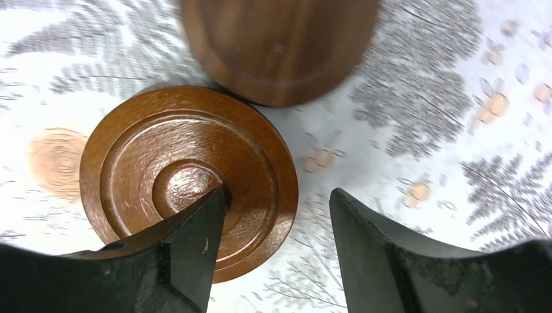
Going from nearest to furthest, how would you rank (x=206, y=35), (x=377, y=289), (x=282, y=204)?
(x=377, y=289), (x=206, y=35), (x=282, y=204)

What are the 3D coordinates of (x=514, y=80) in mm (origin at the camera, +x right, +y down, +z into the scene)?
(122, -41, 143)

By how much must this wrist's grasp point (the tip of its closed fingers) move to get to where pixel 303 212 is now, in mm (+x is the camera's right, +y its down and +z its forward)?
(15, 12, 12)

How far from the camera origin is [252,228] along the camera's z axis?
14.8cm

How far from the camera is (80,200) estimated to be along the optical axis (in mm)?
152

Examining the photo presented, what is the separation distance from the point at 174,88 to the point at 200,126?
0.066ft

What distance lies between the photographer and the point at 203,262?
106 mm

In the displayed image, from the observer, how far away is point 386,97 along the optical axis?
143mm

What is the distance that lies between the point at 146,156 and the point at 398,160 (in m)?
0.131

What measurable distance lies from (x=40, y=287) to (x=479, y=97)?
18.1 centimetres

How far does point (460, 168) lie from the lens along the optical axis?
157 millimetres

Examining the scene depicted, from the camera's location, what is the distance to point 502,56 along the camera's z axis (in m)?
0.139

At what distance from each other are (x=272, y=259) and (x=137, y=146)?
9.9 cm

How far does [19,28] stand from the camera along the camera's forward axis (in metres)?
0.125

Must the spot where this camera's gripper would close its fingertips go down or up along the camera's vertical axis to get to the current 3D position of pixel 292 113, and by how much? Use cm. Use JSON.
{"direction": "up", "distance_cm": 4.2}

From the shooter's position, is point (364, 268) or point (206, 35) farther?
point (206, 35)

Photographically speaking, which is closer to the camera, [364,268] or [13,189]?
[364,268]

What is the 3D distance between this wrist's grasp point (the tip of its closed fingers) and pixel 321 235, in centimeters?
4.1

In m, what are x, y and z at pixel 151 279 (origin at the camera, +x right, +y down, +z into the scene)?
(-0.029, 0.028, 0.065)

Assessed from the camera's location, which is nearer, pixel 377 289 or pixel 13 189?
pixel 377 289

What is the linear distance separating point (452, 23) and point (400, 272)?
0.419 ft

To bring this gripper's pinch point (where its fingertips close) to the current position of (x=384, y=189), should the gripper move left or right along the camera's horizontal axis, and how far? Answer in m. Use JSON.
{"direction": "right", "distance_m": 0.061}

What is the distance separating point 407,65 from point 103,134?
0.150 m

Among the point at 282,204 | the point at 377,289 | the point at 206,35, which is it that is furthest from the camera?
the point at 282,204

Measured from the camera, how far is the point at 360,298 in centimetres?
9.4

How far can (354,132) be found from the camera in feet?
0.485

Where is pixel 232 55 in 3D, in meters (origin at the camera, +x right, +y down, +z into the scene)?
(-0.021, -0.047, 0.127)
